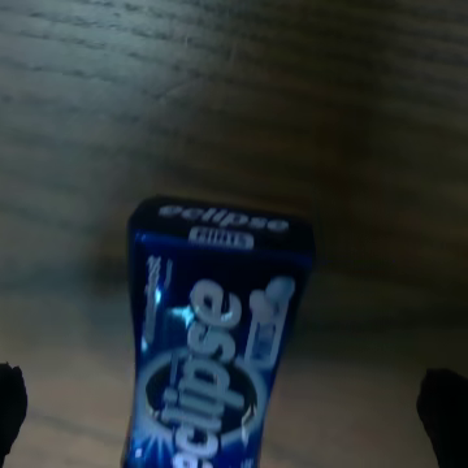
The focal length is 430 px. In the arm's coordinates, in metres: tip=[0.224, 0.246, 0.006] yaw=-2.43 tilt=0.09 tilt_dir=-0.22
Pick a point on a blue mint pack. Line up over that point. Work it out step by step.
Blue mint pack: at (213, 341)
Where the gripper would land: (227, 368)
Error right in the image ≈ -0.003 m
Error up in the image ≈ 0.012 m
Image right, in the arm's axes = (cos(yaw), sin(yaw)) = (cos(-2.43), sin(-2.43)) = (-0.757, -0.653)
Image up, in the arm's axes = (-sin(yaw), cos(yaw)) = (0.653, -0.757)
Move = error right × image right + error up × image up = -0.003 × (-0.757, -0.653) + 0.012 × (0.653, -0.757) = (0.010, -0.007) m
New position = tip + move = (0.224, 0.246) + (0.010, -0.007) = (0.234, 0.239) m
Distance to move = √(0.010² + (-0.007)²) = 0.012 m
Lined up before the move (within 0.02 m)? 0.012 < 0.02, so yes
